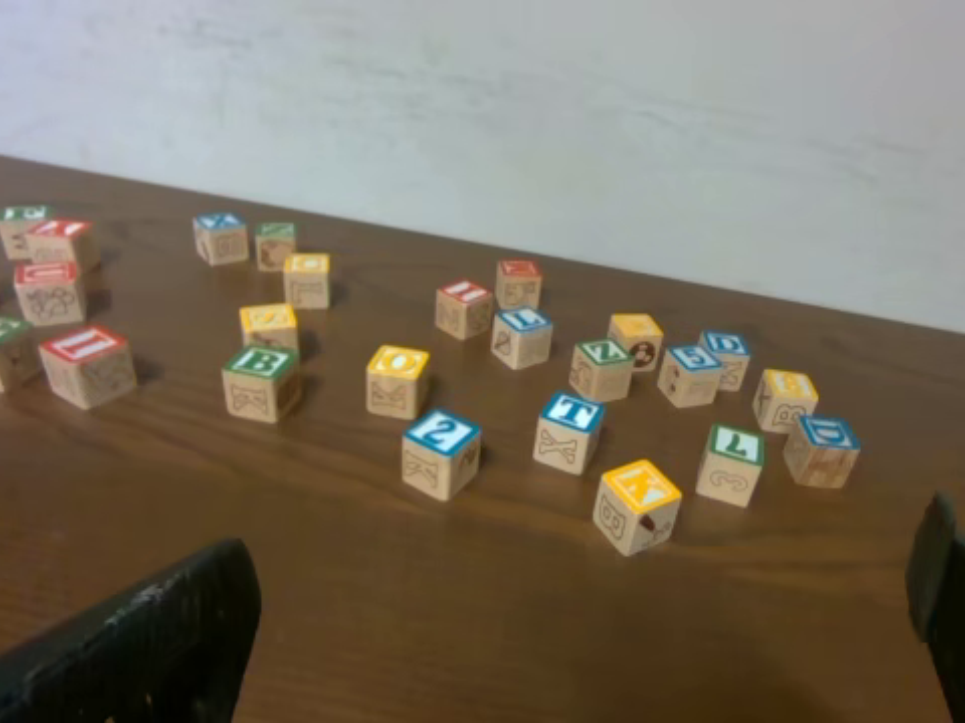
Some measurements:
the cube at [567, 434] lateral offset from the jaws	6 mm to the left.
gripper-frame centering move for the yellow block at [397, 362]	106 mm to the left, then 87 mm down.
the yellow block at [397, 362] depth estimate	377 mm.
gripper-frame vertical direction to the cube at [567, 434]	Down.
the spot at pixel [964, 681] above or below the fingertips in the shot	Below.
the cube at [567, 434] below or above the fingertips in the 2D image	Above.
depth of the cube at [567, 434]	350 mm.
